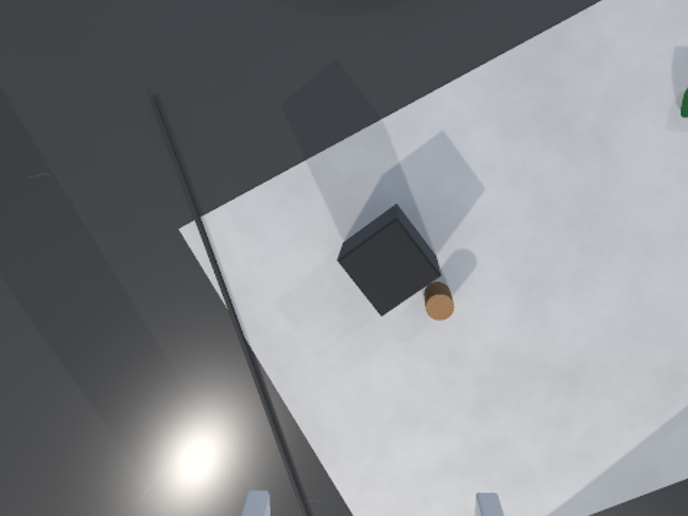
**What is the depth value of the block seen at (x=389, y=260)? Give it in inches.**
roughly 12.4 inches

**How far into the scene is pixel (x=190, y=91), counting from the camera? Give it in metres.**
roughly 0.341 metres

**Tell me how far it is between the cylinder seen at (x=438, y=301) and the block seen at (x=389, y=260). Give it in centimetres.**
roughly 4.7 centimetres

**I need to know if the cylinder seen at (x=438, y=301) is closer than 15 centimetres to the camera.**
no

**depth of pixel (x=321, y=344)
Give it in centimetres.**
roughly 38.1 centimetres

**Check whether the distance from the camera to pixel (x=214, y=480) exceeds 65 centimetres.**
no

